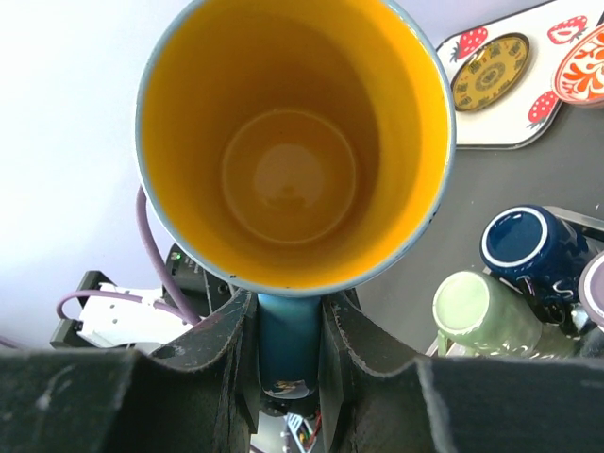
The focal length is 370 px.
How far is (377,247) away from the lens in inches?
4.32

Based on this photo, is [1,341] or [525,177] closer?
[525,177]

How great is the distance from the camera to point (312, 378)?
0.129m

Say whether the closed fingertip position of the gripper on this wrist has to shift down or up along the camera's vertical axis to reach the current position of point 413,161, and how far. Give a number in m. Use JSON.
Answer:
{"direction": "up", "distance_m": 0.041}

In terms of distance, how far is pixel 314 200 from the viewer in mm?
155

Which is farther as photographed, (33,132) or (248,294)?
(33,132)

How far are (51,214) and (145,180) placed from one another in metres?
0.744

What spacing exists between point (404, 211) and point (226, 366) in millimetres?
72

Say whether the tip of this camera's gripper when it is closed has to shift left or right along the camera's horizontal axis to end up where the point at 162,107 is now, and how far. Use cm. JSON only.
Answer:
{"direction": "left", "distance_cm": 3.6}

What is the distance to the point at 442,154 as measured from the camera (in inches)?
3.97

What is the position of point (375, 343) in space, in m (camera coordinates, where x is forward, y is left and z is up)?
(0.080, -0.016, -0.025)

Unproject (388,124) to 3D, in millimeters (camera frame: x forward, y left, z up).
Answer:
(126, -30, 36)

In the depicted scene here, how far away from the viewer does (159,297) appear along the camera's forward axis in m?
0.413

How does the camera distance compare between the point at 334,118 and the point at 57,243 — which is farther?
the point at 57,243

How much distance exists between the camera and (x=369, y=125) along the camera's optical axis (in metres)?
0.135

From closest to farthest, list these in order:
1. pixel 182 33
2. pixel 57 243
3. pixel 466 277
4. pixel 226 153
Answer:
1. pixel 182 33
2. pixel 226 153
3. pixel 466 277
4. pixel 57 243

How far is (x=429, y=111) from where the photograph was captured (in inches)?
4.18

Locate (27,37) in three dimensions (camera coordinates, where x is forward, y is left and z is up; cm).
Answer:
(61.3, 45.9, 32.2)

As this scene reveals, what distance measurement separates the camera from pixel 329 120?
0.149 metres

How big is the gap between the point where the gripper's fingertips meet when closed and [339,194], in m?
0.040

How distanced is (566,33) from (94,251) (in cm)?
90.6

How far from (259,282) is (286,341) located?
0.106ft

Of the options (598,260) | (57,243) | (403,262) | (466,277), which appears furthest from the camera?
(57,243)

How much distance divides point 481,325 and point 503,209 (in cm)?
21.2

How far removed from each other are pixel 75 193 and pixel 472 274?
69.9 centimetres

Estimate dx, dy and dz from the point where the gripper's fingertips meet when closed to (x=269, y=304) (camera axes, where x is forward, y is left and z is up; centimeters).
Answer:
(-3.0, 0.7, -0.4)

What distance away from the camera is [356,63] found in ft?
0.395
